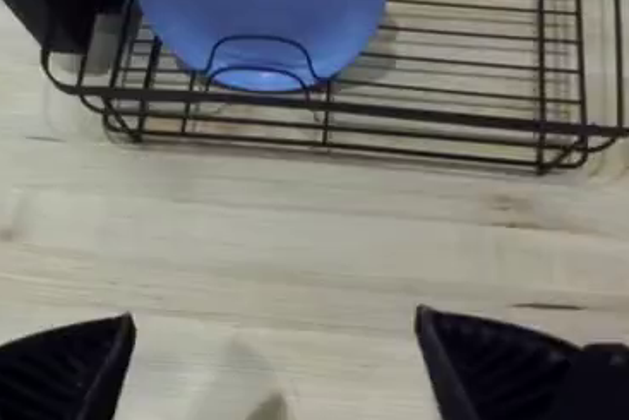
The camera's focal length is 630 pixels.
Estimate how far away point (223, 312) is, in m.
0.463
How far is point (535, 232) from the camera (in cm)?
46.9
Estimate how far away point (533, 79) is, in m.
0.504
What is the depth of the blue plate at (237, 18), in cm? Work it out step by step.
True size: about 16.4 cm
Edges: (155, 29), (376, 29)
Size in pixels = 376 - 155 = 221 px
Depth = focal length * true size / size in pixels = 630 * 16.4 / 221 = 46.8 cm
